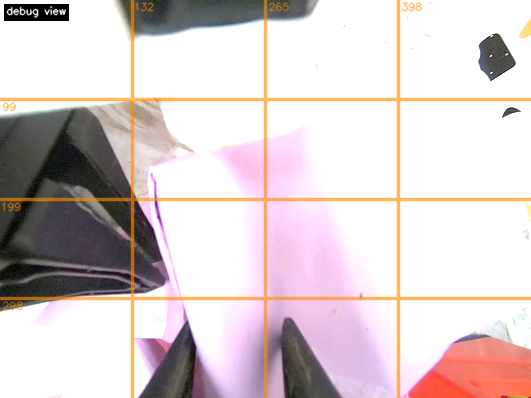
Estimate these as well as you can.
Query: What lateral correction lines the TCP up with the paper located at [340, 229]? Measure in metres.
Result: 0.049 m right
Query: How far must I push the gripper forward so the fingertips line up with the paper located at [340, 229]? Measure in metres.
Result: 0.028 m
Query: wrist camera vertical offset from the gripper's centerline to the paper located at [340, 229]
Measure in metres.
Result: 0.029 m up
